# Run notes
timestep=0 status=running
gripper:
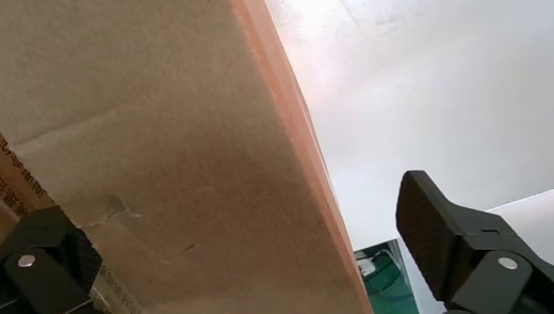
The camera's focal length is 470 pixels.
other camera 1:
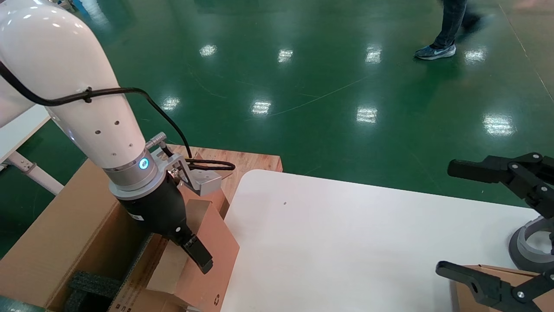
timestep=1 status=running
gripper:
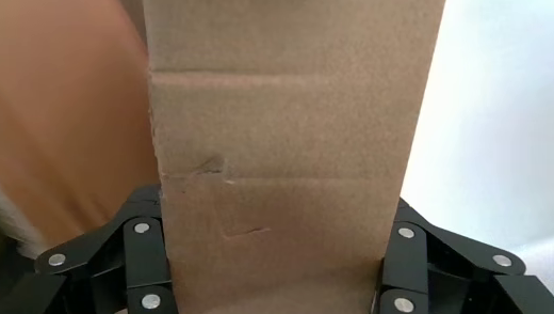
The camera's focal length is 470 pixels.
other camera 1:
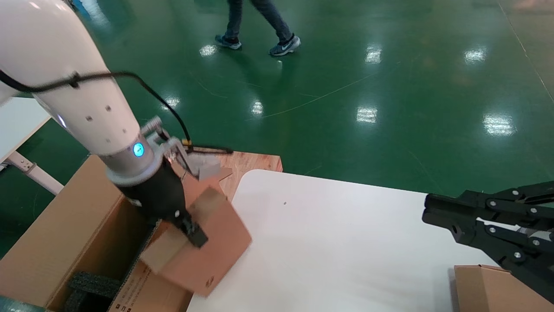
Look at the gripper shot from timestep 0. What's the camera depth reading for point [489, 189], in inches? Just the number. 17.7
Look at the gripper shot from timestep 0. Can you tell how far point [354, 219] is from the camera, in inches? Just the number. 18.1
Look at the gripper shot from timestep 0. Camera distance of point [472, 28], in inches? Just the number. 14.0
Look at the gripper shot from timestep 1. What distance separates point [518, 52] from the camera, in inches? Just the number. 14.8
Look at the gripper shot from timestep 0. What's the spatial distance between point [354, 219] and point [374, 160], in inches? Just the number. 2.8
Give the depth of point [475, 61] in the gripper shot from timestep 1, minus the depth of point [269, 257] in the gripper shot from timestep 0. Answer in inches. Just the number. 10.2
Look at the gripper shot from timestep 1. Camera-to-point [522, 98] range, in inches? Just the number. 15.6
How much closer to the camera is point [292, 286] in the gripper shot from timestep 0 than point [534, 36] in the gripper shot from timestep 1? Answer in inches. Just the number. 9.7
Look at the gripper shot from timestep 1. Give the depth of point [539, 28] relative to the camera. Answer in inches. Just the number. 14.4
